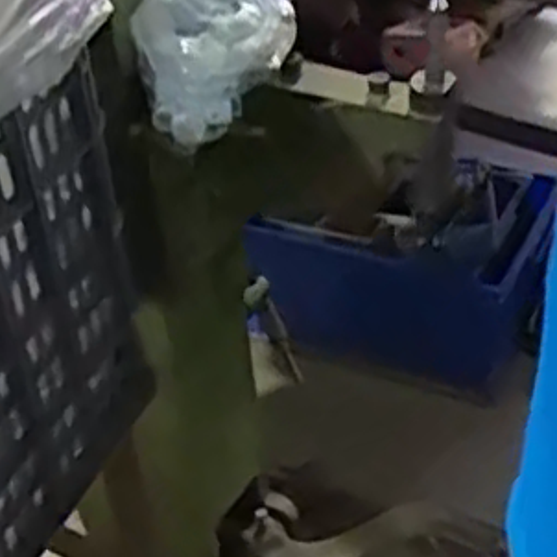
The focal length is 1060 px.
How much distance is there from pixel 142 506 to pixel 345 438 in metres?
0.439

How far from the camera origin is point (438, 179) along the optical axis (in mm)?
926

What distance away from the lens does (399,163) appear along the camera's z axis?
90.6 cm

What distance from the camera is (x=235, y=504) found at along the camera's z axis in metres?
1.512

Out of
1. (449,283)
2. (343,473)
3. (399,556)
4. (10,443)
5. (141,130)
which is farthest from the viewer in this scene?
(449,283)

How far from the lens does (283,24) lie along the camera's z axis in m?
0.964

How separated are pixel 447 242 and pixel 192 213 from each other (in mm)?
864

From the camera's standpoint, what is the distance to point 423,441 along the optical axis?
1.734 m

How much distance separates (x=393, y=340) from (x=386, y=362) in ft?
0.134

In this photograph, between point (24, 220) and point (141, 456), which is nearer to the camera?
point (24, 220)

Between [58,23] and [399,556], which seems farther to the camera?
[399,556]

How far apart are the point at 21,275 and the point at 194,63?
272 millimetres

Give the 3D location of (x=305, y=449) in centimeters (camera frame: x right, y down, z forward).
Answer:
(4.1, 26.3, 162.3)

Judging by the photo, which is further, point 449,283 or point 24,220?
point 449,283

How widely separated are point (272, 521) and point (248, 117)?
781 millimetres

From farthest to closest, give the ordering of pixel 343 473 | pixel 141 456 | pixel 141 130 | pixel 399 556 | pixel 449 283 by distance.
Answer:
1. pixel 449 283
2. pixel 343 473
3. pixel 399 556
4. pixel 141 456
5. pixel 141 130

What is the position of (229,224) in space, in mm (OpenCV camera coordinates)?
(-54, -60, 1204)

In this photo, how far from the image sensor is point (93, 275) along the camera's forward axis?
2.861 ft

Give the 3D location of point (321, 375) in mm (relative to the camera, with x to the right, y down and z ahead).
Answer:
(70, 156, 1698)

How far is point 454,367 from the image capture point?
179.0cm

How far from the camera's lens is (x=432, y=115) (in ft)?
2.831

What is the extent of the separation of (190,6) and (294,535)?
897 millimetres

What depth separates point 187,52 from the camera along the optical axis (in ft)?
3.065
